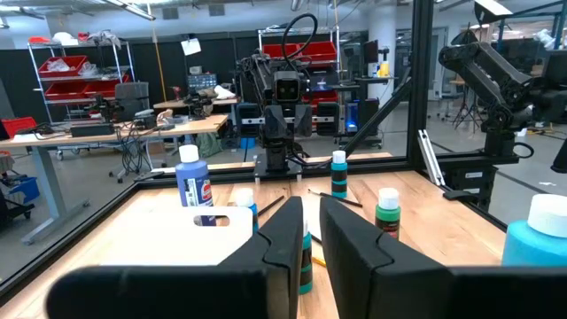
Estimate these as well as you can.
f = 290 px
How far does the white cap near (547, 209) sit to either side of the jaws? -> right: 0.18 meters
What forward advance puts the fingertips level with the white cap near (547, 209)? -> 0.08 meters
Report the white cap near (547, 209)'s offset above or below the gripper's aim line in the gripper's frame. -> down: 0.04 meters
